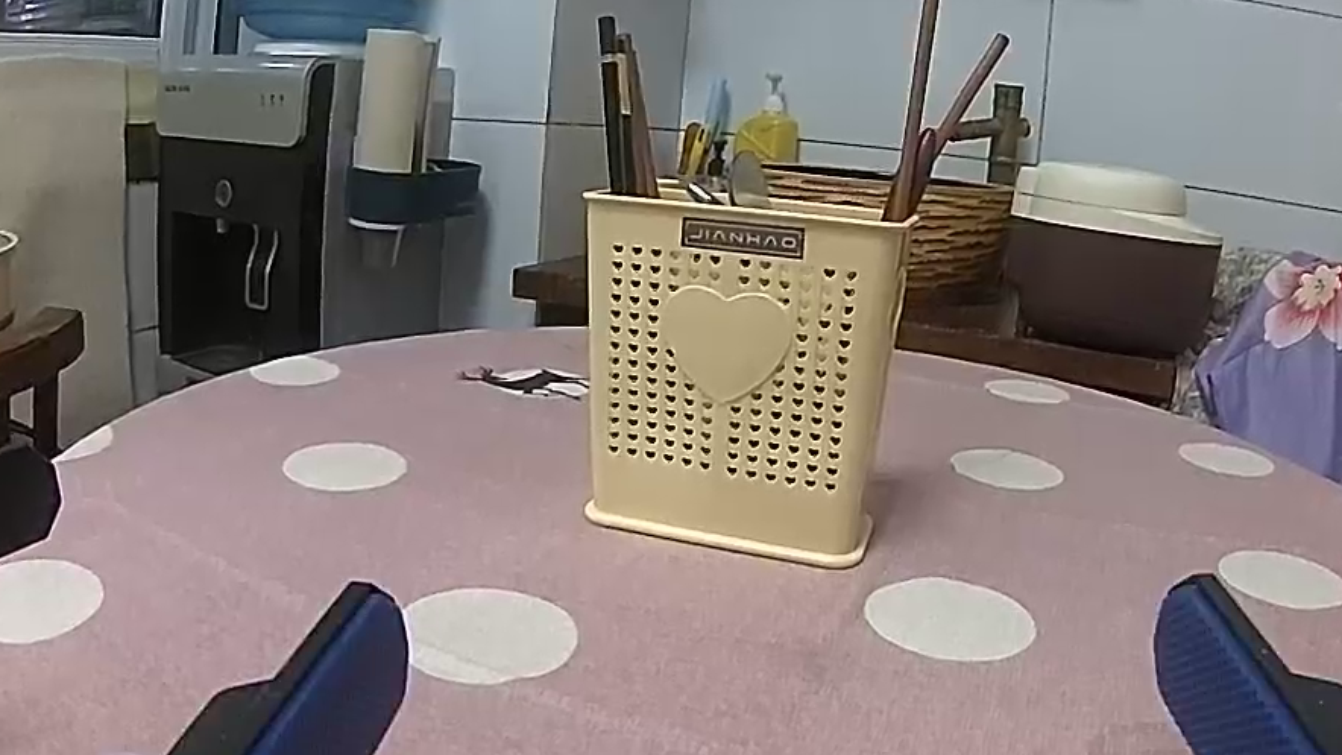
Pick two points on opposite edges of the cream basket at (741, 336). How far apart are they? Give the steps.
Actual size: about 13.1 cm
Opposite edges: (590, 365), (883, 393)
Apparent size = sqrt((883 - 590)^2 + (393 - 365)^2) = 294 px
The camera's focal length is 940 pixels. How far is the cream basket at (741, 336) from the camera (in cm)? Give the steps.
Distance from the camera = focal length * actual size / apparent size = 940 * 13.1 / 294 = 41.9 cm
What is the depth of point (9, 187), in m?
0.844
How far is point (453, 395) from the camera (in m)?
0.603
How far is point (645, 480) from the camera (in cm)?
42.2
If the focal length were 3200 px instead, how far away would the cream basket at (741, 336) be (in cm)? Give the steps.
Distance from the camera = focal length * actual size / apparent size = 3200 * 13.1 / 294 = 142.6 cm
